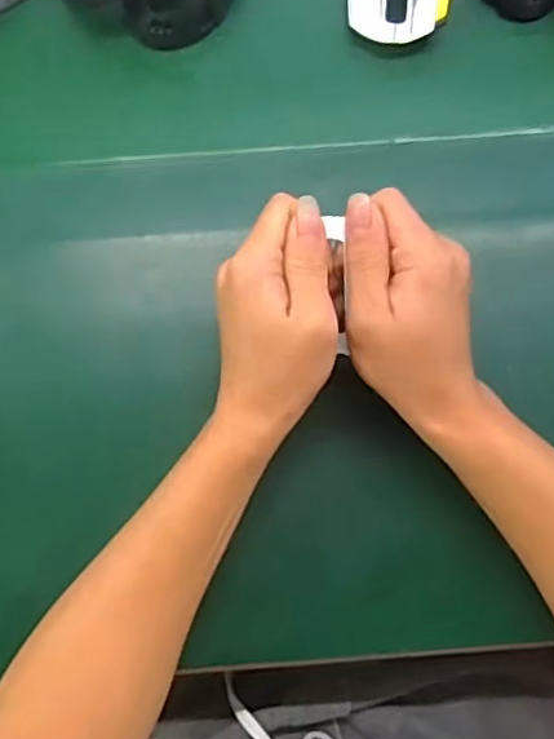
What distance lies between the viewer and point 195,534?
36.5cm

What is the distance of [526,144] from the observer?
469 mm

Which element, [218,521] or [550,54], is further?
[550,54]

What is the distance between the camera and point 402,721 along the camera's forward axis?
0.531 meters

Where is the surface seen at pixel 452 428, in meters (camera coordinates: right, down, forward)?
(0.088, 0.028, 0.375)

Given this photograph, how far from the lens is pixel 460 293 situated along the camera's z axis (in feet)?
1.203

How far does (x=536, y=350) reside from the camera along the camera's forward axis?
44.3 centimetres

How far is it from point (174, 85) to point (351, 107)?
0.116m

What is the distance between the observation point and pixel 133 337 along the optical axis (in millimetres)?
435

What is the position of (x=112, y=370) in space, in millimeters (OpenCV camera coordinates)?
(-97, -1, 430)

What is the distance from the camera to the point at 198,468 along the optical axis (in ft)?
1.207

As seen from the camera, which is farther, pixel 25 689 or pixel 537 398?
pixel 537 398

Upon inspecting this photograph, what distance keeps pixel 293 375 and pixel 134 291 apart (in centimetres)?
13.4

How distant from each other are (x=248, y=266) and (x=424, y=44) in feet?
0.721

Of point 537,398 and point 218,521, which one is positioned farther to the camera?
point 537,398

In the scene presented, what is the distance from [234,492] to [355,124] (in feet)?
0.828

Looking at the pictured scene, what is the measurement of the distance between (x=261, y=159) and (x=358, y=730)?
0.396 meters

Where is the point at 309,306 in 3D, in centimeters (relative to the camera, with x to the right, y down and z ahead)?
(1.5, -3.1, 35.4)

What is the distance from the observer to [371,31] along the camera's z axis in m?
0.458

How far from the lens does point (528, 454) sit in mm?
372

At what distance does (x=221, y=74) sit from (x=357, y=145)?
0.329 ft
